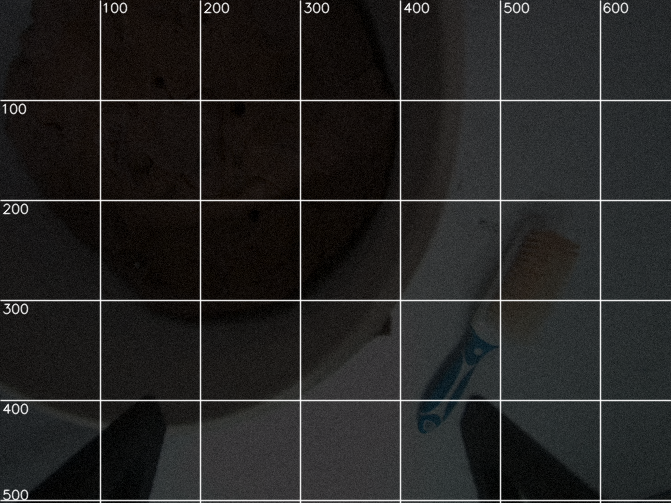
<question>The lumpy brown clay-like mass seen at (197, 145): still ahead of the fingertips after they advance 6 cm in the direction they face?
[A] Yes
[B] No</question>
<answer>[A]</answer>
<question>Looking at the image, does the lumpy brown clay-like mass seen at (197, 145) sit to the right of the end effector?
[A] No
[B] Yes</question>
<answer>[A]</answer>
